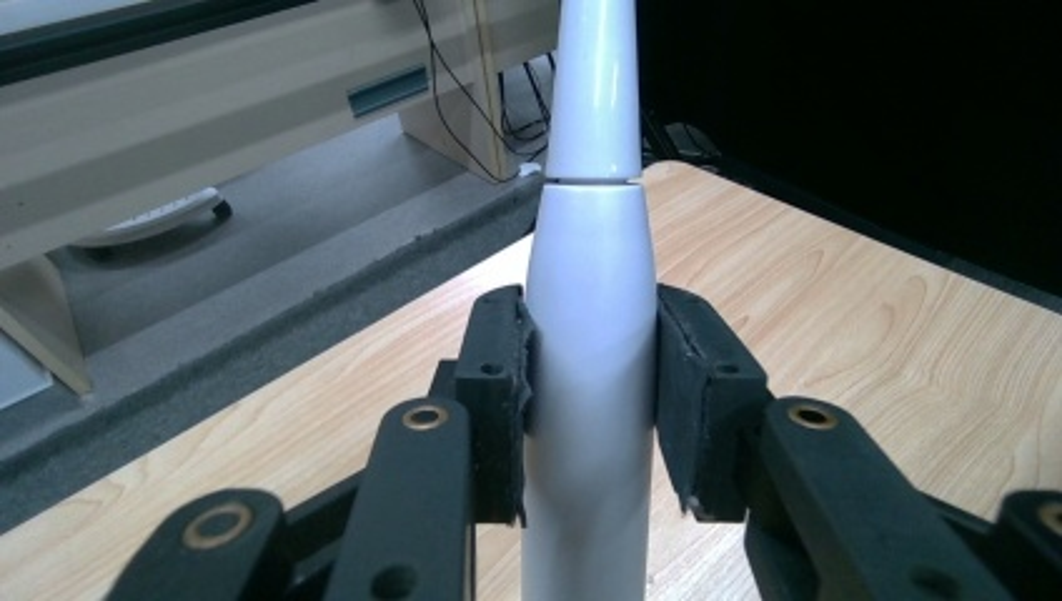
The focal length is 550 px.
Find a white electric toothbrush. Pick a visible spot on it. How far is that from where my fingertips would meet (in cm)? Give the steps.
Where the fingertips would meet: at (577, 336), depth ~ 11.4 cm
White electric toothbrush: at (592, 274), depth ~ 8.9 cm
Ahead = object depth - fingertip depth = 8.9 - 11.4 = -2.5 cm
Right of the fingertips ~ 0.0 cm
Down from the fingertips ~ -1.2 cm
Total distance = sqrt(ahead**2 + right**2 + down**2) = sqrt((-2.5)**2 + 0.0**2 + (-1.2)**2) = 2.8 cm
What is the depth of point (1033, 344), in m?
0.325
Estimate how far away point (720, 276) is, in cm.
39.4
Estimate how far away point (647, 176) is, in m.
0.504
